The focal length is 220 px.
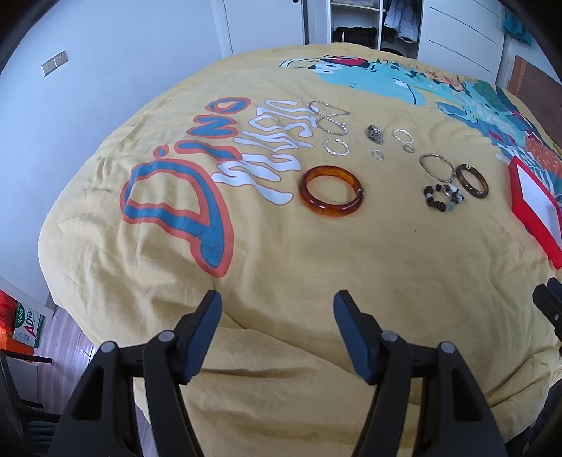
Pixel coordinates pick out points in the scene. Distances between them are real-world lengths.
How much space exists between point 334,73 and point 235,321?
65.9cm

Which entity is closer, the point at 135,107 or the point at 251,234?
the point at 251,234

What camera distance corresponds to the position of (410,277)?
0.176 m

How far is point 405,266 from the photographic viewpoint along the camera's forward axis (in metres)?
0.184

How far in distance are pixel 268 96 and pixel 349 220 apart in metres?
0.337

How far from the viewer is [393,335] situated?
0.234 ft

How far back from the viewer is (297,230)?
0.686 feet

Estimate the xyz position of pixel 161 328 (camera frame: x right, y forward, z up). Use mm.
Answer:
(-90, 138, -72)

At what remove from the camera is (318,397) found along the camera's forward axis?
119 mm

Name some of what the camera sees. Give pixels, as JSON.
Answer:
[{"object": "amber bangle", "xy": [331, 191]}, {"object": "small carton", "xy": [27, 322]}, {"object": "open red box", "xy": [537, 207]}, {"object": "beaded bracelet", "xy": [443, 197]}, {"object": "dark brown bangle", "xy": [472, 181]}, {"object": "thin metal bangle", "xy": [437, 167]}]

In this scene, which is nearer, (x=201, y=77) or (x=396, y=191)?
(x=396, y=191)

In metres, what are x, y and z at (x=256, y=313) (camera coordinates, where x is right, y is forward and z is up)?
(-0.017, 0.167, -0.063)

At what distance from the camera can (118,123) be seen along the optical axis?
939mm

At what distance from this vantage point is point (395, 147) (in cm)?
29.0

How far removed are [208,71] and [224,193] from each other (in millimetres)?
739

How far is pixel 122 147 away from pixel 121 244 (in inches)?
11.50

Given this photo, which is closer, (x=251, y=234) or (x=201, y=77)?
(x=251, y=234)

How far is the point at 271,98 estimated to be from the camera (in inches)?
14.99
